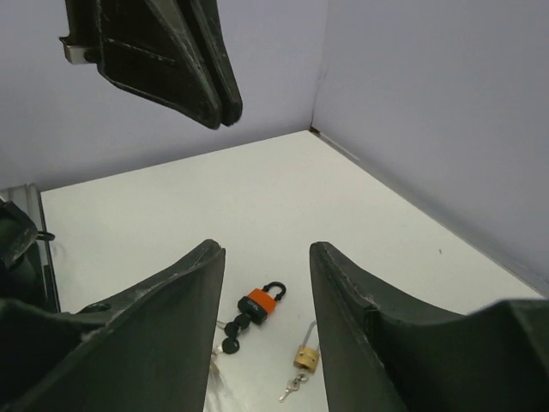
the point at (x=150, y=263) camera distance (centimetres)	56.8
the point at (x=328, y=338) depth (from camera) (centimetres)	10.7
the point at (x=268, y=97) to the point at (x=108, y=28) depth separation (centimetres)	72.0
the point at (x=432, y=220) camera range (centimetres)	70.8
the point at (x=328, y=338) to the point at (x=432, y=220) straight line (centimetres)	68.2
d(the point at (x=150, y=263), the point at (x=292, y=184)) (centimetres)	35.9
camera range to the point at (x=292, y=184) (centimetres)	77.6
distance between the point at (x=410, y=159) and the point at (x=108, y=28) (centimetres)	70.8
